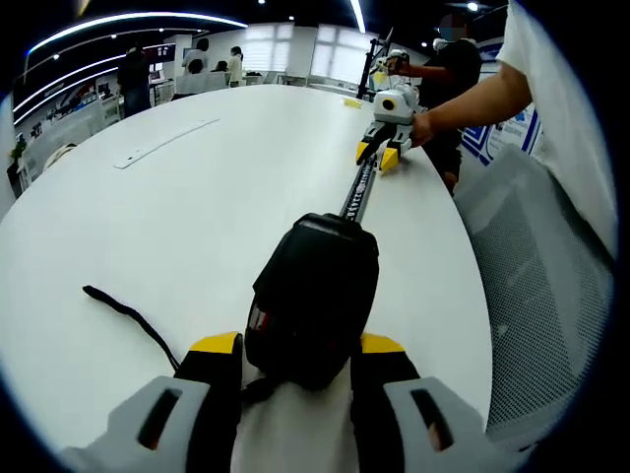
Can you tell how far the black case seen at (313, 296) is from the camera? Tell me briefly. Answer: Approximately 6.6 cm.
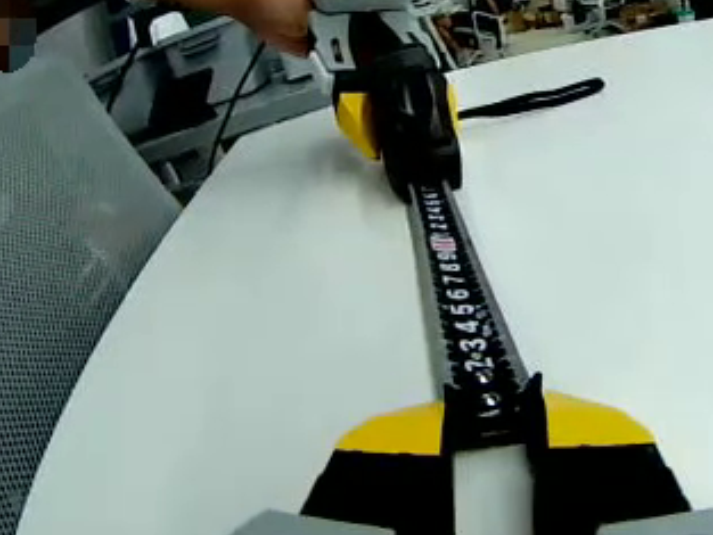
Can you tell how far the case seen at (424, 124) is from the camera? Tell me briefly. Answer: Approximately 26.0 cm.
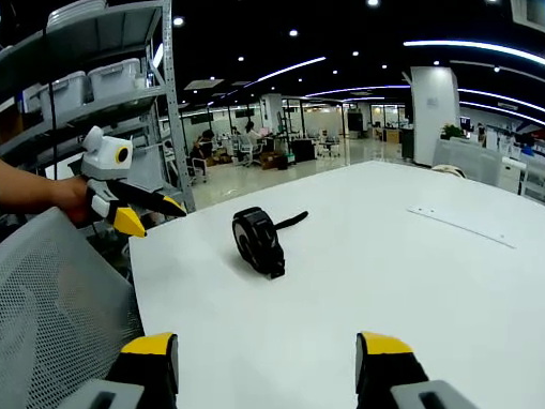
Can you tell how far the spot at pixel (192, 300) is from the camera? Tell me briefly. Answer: Approximately 27.7 cm.
